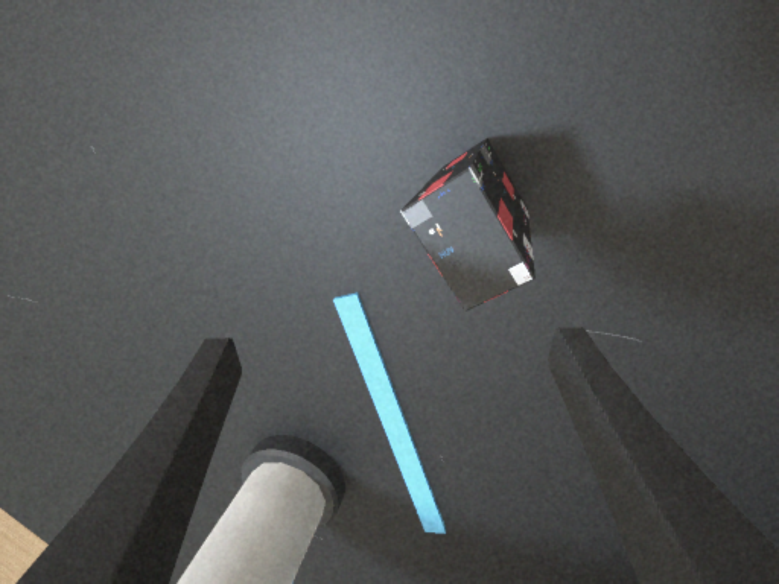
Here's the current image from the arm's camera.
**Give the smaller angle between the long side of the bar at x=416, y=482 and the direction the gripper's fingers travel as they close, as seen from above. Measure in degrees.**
approx. 73°

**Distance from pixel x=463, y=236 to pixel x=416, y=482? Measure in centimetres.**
approx. 25.9 cm

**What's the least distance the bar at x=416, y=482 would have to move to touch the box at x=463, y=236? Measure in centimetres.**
approx. 9.1 cm

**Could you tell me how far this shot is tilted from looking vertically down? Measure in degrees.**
approx. 29°

